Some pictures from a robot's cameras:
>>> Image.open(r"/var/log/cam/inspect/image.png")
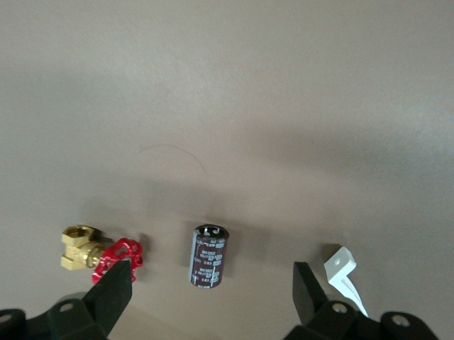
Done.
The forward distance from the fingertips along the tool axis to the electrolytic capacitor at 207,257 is 0.058 metres.
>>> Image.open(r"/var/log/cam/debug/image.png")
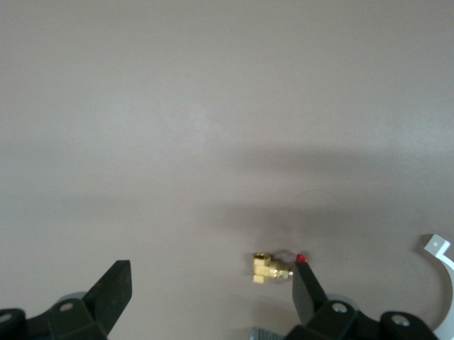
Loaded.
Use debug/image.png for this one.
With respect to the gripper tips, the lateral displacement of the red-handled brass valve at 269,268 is 0.065 metres right.
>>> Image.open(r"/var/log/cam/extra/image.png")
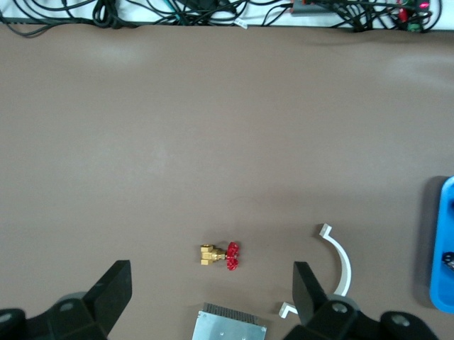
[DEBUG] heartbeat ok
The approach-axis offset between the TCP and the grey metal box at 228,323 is 0.322 metres.
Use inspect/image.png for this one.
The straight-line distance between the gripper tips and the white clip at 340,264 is 0.112 metres.
